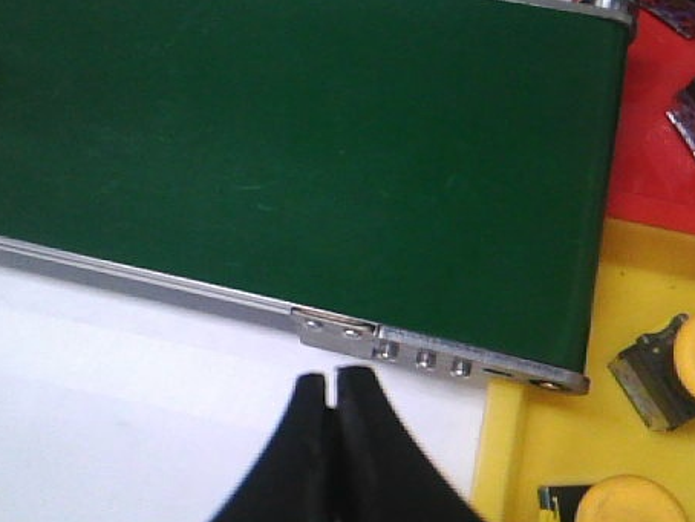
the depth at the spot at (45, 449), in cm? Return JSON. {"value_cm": 34.3}
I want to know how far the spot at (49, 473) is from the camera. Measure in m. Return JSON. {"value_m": 0.340}
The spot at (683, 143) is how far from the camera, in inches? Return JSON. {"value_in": 14.8}
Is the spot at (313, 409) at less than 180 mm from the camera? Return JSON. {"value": true}
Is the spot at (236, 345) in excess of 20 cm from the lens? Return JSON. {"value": true}
